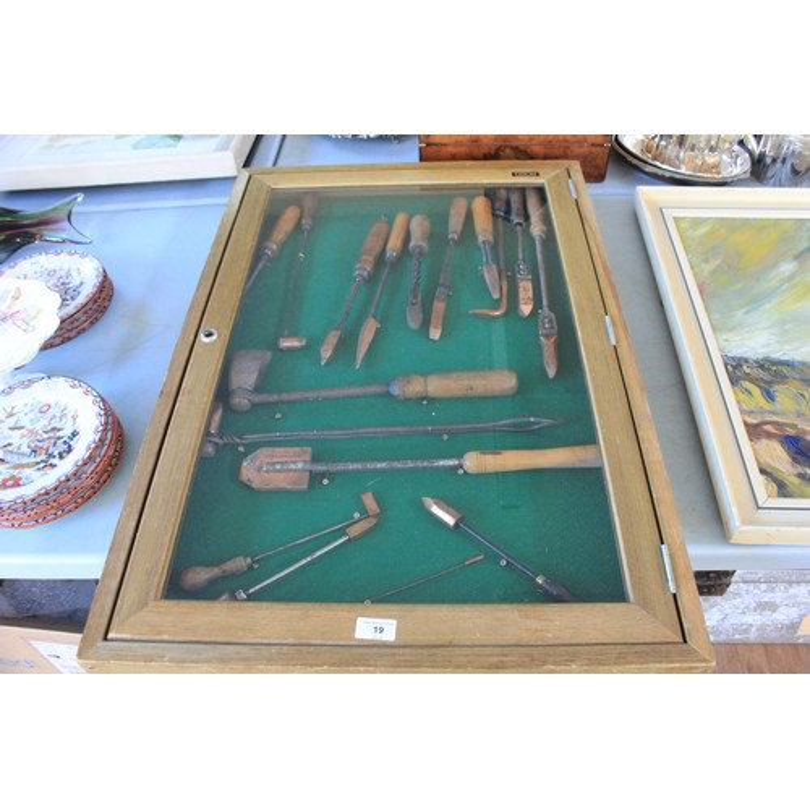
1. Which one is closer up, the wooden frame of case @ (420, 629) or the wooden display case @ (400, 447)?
wooden frame of case
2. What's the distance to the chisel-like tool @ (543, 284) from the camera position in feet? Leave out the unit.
4.5
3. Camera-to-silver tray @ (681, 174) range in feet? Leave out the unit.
5.3
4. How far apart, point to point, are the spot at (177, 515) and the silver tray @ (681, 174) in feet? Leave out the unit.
3.4
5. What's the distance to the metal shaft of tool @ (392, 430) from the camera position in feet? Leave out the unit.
4.0
